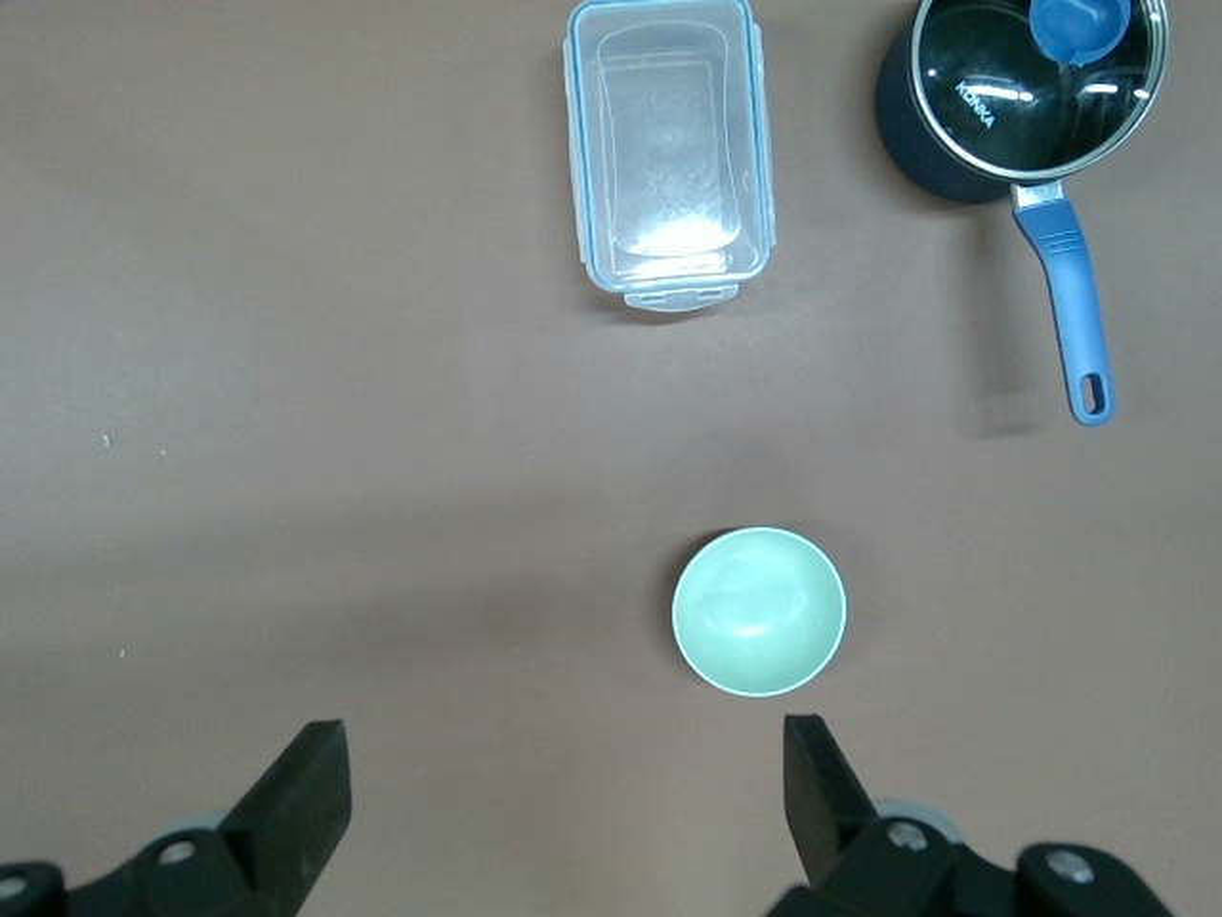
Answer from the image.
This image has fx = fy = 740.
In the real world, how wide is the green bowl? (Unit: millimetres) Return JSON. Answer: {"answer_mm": 137}
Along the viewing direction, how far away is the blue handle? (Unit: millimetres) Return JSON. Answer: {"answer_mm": 519}
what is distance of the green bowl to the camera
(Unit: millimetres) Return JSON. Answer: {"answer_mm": 619}
